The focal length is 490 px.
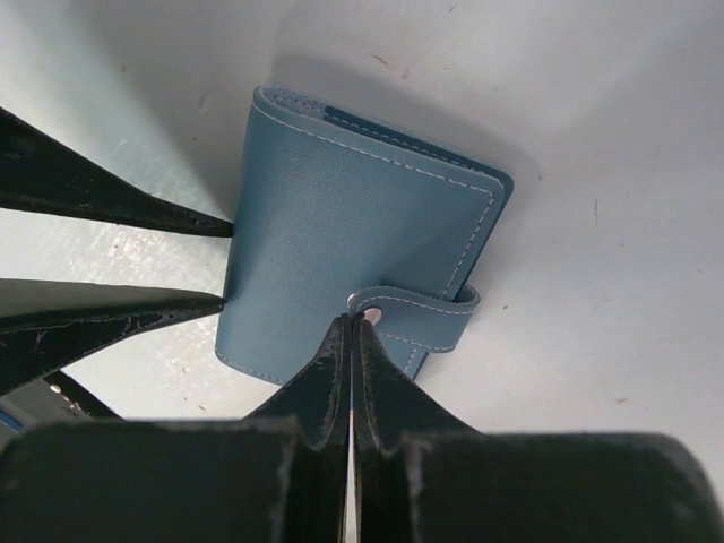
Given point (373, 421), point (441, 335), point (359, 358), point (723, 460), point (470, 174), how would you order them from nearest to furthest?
point (373, 421)
point (359, 358)
point (470, 174)
point (441, 335)
point (723, 460)

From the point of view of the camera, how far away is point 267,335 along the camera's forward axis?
172mm

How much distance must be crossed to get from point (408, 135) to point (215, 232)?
6.7 cm

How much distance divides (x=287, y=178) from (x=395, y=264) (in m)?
0.04

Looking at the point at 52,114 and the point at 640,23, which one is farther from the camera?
the point at 52,114

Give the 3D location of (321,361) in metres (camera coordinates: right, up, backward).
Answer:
(-0.009, -0.019, -0.104)

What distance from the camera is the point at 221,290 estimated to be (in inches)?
7.55

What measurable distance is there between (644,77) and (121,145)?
0.16m

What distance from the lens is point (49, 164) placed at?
101mm

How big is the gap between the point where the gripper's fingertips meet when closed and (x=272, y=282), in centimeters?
3.1

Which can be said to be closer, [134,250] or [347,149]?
[347,149]

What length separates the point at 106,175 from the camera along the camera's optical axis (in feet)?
0.38

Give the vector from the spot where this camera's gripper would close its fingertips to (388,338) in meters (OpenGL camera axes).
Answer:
(0.012, -0.005, -0.009)

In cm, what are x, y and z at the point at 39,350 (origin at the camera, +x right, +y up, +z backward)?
(-7.2, -1.7, -10.7)

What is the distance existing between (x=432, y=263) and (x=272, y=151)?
0.06 meters

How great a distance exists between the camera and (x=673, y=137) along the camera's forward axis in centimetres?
12.5

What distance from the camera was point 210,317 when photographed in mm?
202

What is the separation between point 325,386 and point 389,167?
64mm

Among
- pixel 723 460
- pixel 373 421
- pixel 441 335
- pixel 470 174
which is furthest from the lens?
pixel 723 460

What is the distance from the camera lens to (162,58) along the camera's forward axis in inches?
5.69

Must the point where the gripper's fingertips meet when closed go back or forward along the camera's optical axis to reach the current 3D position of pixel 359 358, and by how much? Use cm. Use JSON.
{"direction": "back", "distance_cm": 4.3}

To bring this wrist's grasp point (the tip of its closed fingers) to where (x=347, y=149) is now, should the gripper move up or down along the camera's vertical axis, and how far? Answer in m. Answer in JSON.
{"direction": "up", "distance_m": 0.049}

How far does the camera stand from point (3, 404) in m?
0.28

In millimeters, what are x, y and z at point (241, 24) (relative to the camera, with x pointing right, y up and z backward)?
(-33, 68, -134)

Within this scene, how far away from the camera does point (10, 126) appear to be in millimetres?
92

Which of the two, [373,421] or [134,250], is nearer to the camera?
[373,421]

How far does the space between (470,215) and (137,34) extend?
0.11 meters
